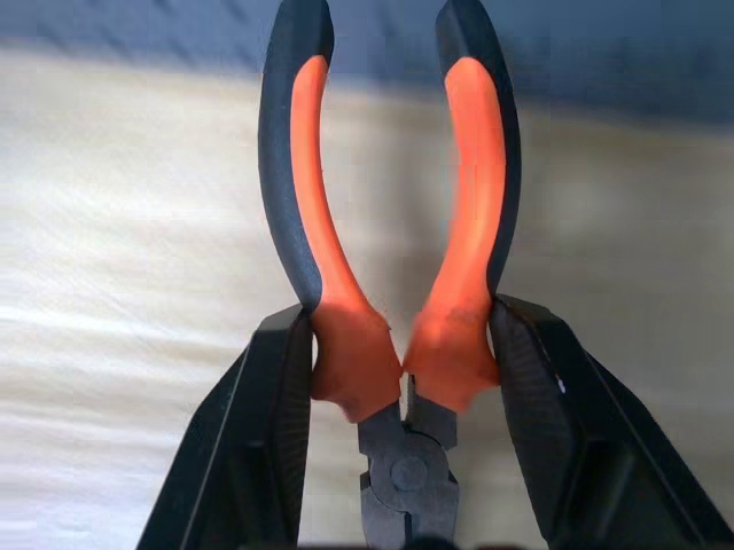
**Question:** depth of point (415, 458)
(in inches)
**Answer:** 3.7 in.

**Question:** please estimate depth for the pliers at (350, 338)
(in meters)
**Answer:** Maybe 0.088 m.

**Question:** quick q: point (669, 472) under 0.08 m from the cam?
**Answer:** Yes.

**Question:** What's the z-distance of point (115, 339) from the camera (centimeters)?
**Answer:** 14.8 cm.

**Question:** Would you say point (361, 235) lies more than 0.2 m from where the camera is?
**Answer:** No.

